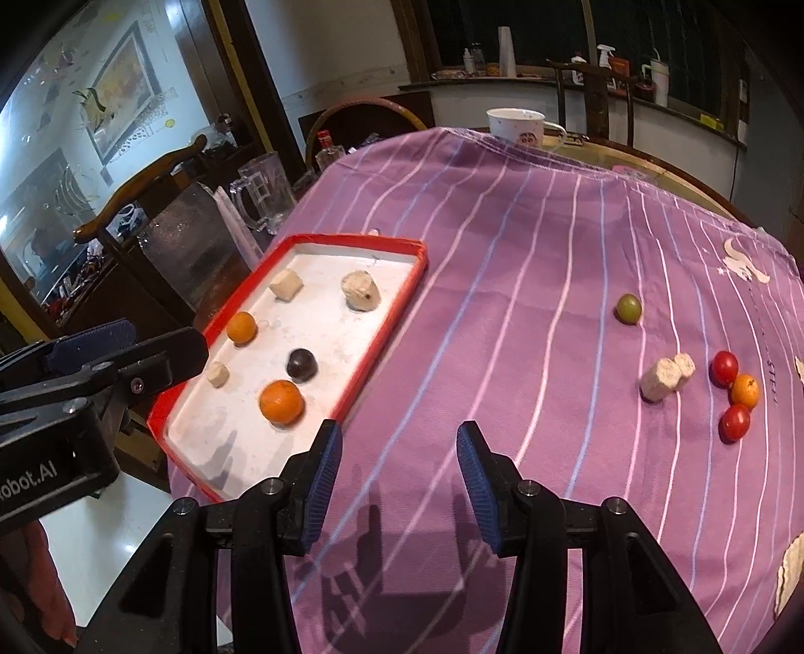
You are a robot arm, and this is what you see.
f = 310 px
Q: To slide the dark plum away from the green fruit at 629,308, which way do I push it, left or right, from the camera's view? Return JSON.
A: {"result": "left"}
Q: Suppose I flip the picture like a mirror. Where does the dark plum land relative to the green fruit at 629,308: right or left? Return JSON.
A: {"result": "right"}
